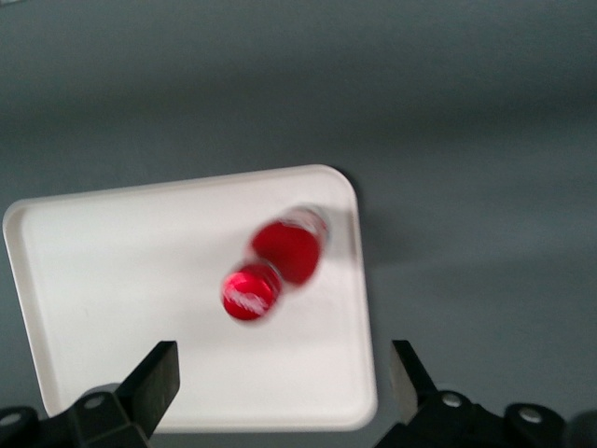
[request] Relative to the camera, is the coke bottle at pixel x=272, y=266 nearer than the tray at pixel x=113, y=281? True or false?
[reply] True.
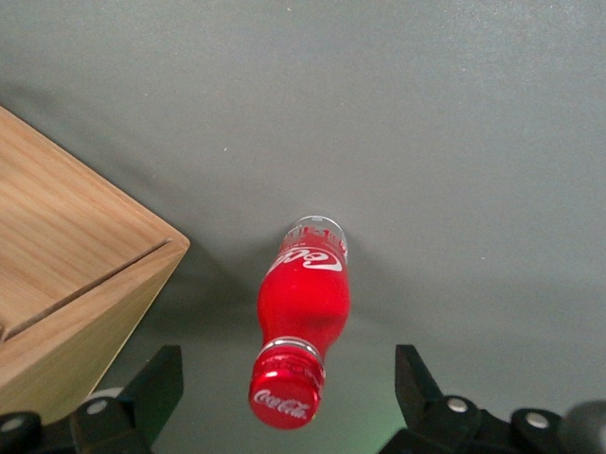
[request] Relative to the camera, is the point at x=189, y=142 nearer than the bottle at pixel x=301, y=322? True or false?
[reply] False.
